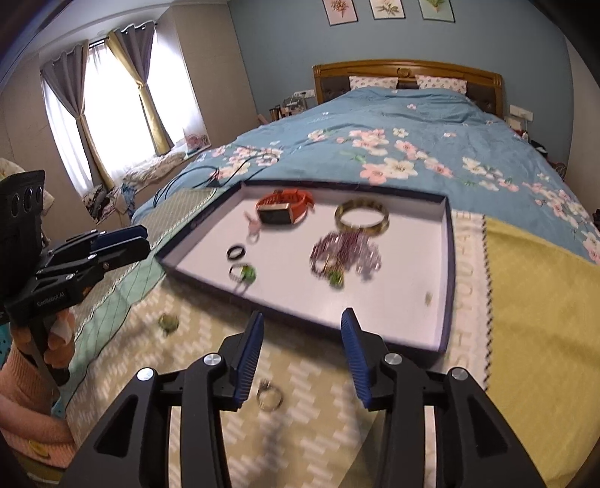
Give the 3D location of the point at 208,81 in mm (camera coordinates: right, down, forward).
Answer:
(-1019, -1950, 1807)

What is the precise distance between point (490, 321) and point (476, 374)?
0.161 ft

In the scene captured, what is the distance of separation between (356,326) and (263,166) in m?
0.81

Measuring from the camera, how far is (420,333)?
150 millimetres

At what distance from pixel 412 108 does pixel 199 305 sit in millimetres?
1666

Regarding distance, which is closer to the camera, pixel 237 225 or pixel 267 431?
pixel 267 431

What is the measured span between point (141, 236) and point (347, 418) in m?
0.23

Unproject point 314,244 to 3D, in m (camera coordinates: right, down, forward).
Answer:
(0.014, -0.016, 0.244)

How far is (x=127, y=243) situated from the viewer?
0.14 m

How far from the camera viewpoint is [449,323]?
0.12 metres

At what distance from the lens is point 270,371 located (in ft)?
0.51

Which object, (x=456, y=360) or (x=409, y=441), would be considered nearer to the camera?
(x=409, y=441)

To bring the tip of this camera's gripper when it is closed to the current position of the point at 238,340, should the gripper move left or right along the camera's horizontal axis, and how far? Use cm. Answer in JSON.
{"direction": "left", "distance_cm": 2.8}

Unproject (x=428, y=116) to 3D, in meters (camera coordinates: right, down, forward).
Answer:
(0.766, -0.859, 1.032)

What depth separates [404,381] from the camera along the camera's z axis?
0.06 meters

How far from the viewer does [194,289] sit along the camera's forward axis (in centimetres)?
23.1

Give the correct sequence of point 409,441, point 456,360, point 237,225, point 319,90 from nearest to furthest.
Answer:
point 409,441 < point 456,360 < point 237,225 < point 319,90

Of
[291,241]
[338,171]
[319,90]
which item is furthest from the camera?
[319,90]

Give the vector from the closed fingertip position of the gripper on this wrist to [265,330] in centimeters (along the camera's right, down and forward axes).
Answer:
(-3.0, 2.1, 5.3)

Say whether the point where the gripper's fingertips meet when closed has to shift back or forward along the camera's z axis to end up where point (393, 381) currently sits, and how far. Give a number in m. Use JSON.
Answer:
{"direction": "back", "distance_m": 0.062}

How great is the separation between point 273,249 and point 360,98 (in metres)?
1.80

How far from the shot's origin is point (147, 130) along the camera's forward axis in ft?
5.97

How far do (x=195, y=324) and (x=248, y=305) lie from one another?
67 millimetres

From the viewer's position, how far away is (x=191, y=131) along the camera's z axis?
2.17 meters

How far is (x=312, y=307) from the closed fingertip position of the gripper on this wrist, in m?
0.06

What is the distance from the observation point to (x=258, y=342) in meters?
0.10

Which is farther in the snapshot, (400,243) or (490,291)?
(400,243)
